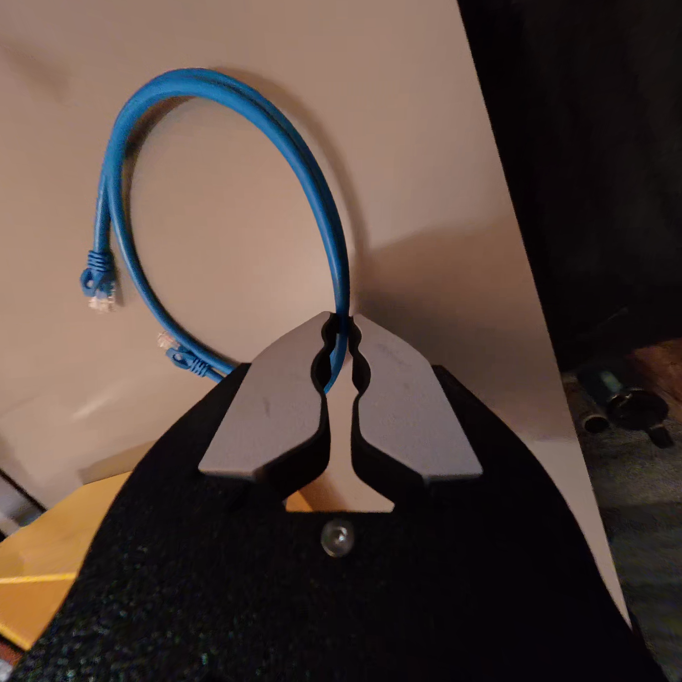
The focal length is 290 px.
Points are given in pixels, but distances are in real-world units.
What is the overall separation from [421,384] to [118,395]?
0.864ft

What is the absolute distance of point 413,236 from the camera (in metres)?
0.139

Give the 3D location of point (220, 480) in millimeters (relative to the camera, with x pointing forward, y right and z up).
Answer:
(62, -26, -30)

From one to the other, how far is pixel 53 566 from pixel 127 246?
0.637 ft

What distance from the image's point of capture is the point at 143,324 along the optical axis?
20.1cm

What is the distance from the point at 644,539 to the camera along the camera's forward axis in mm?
1061

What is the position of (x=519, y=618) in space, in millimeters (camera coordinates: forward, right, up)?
(41, 25, -39)

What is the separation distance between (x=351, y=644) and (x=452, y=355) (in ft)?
0.462

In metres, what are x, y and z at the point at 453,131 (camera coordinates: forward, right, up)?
(0.119, 0.046, 0.087)

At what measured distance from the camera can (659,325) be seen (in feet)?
0.580

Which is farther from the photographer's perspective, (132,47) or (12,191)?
(12,191)

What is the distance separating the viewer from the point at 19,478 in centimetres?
35.2

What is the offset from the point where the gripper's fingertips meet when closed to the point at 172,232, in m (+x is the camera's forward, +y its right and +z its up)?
(0.023, -0.098, 0.052)

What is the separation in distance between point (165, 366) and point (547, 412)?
0.836 ft

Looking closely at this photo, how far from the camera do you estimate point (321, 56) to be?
0.385 ft

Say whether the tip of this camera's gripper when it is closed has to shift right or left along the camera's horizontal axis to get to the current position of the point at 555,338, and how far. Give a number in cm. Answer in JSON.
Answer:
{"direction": "right", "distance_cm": 13.6}

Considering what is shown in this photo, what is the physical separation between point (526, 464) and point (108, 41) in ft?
0.761

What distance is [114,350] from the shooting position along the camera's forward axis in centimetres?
21.9

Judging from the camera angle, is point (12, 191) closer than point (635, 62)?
No

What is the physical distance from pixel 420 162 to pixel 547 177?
0.206ft

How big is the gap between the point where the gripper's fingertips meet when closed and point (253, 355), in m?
0.079

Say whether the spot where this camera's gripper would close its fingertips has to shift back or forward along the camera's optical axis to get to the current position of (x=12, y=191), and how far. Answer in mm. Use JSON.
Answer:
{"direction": "forward", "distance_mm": 34}

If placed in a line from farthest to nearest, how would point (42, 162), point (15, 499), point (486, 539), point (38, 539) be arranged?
point (15, 499) → point (38, 539) → point (42, 162) → point (486, 539)

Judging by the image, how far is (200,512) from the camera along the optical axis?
2.20 inches

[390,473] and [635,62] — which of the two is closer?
[390,473]

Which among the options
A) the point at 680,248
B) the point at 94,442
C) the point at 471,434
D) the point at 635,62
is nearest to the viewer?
the point at 471,434

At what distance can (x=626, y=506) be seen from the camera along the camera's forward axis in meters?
1.019
